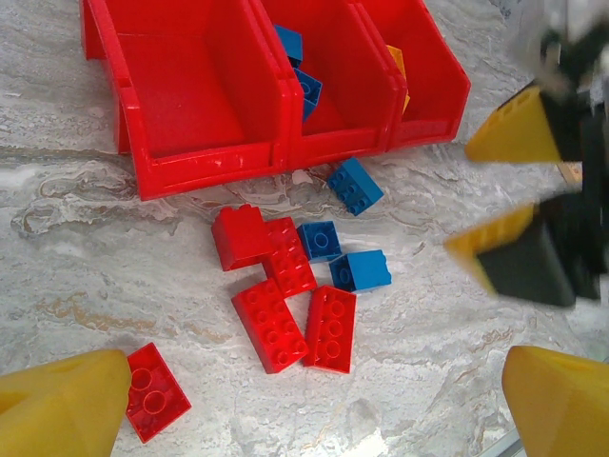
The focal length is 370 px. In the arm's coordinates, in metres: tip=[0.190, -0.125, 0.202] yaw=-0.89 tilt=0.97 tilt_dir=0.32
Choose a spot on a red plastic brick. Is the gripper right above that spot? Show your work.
Red plastic brick: at (157, 400)
Where the gripper would land: (187, 389)
Gap right in the image ≈ -0.020 m
Gap up in the image ≈ -0.007 m
Image right, in the arm's axes = (cos(yaw), sin(yaw)) = (cos(-0.89), sin(-0.89)) = (0.629, -0.777)
Image up, in the arm's axes = (-sin(yaw), cos(yaw)) = (0.777, 0.629)
Move = gap right · image right + gap up · image up = -0.020 · (0.629, -0.777) + (-0.007) · (0.777, 0.629) = (-0.018, 0.011) m
Goal = tip + move = (0.190, -0.125) + (-0.018, 0.011) = (0.172, -0.114) m
Length of the move = √((-0.018)² + 0.011²) = 0.021 m
Lined up (within 0.02 m)? 0.021 ≥ 0.02, so no
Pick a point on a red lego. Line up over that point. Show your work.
Red lego: at (330, 324)
Where the gripper would land: (187, 389)
Gap right in the image ≈ 0.102 m
Gap up in the image ≈ 0.050 m
Image right, in the arm's axes = (cos(yaw), sin(yaw)) = (cos(-0.89), sin(-0.89)) = (0.629, -0.777)
Image up, in the arm's axes = (-sin(yaw), cos(yaw)) = (0.777, 0.629)
Move = gap right · image right + gap up · image up = 0.102 · (0.629, -0.777) + 0.050 · (0.777, 0.629) = (0.103, -0.048) m
Goal = tip + move = (0.190, -0.125) + (0.103, -0.048) = (0.293, -0.173) m
Length of the move = √(0.103² + (-0.048)²) = 0.114 m
Lined up before the move (within 0.02 m)? 0.114 ≥ 0.02, so no
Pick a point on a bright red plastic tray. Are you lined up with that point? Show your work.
Bright red plastic tray: at (207, 92)
Where the gripper would land: (187, 389)
Gap right in the image ≈ -0.016 m (as if seen from straight overhead; perspective puts the point's pixel right of the landing spot)
Gap up in the image ≈ 0.254 m
Image right, in the arm's axes = (cos(yaw), sin(yaw)) = (cos(-0.89), sin(-0.89)) = (0.629, -0.777)
Image up, in the arm's axes = (-sin(yaw), cos(yaw)) = (0.777, 0.629)
Move = gap right · image right + gap up · image up = -0.016 · (0.629, -0.777) + 0.254 · (0.777, 0.629) = (0.187, 0.172) m
Goal = tip + move = (0.190, -0.125) + (0.187, 0.172) = (0.377, 0.047) m
Length of the move = √(0.187² + 0.172²) = 0.254 m
Lined up (within 0.02 m)? 0.254 ≥ 0.02, so no
